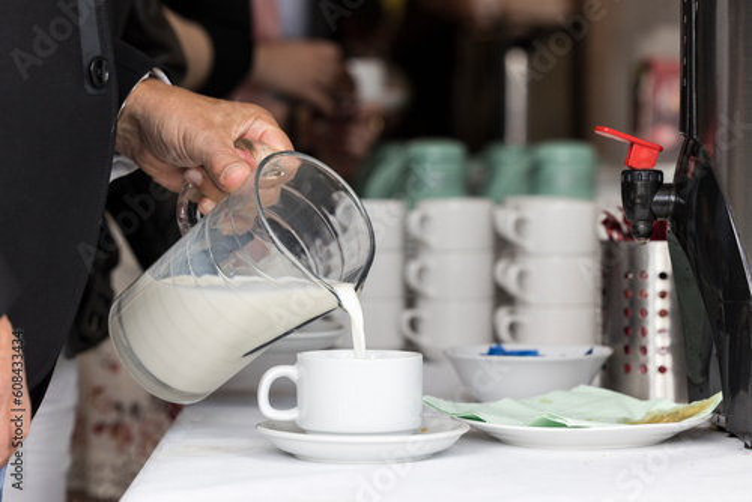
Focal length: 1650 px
Relative to the camera, the glass pitcher sits at a depth of 1.14m.
The range from the camera to the green napkin is 1.24m.
The range from the camera to the white bowl is 1.33m.
Depth-wise, of the spot at (384, 286) and the white coffee cup seen at (351, 391), the nearer is the white coffee cup seen at (351, 391).
The white plate seen at (584, 435) is at a depth of 1.15m.
From the viewpoint of this photo, the spot at (482, 227) is 1.75m away.
